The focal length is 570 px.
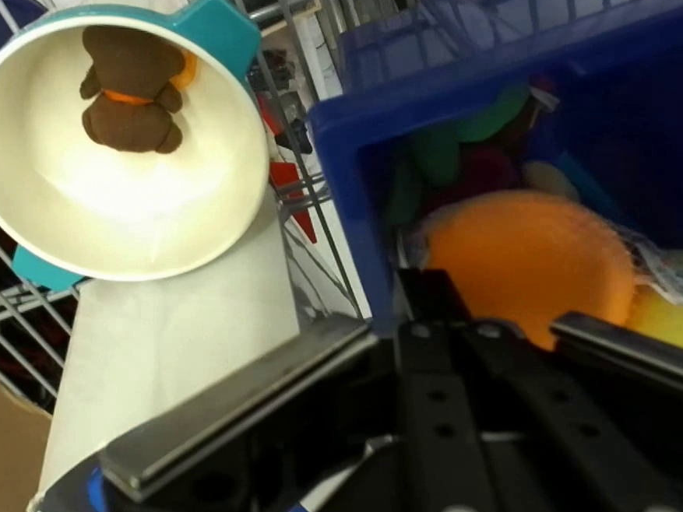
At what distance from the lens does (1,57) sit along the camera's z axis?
206mm

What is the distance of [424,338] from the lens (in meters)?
0.120

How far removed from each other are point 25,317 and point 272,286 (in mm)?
200

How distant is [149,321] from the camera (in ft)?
0.890

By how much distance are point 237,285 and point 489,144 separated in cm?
13.3

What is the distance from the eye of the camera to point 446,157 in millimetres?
250

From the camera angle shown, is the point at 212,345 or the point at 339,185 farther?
the point at 212,345

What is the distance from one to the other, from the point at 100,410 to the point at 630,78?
0.835 feet

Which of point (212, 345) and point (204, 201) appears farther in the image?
point (204, 201)

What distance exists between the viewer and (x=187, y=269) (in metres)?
0.275

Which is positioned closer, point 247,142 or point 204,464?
point 204,464

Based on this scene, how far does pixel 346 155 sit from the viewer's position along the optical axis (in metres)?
0.170

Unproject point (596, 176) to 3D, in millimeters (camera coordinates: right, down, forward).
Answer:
(123, -39, 280)

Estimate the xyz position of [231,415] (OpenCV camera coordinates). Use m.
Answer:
(-0.018, 0.027, 0.096)

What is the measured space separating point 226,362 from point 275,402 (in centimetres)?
13.5

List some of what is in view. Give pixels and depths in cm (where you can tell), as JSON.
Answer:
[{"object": "brown plush toy", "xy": [134, 89], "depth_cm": 25.0}, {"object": "orange sponge", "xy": [530, 257]}]

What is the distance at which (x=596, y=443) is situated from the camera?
84mm

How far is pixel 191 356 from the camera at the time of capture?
23.9cm
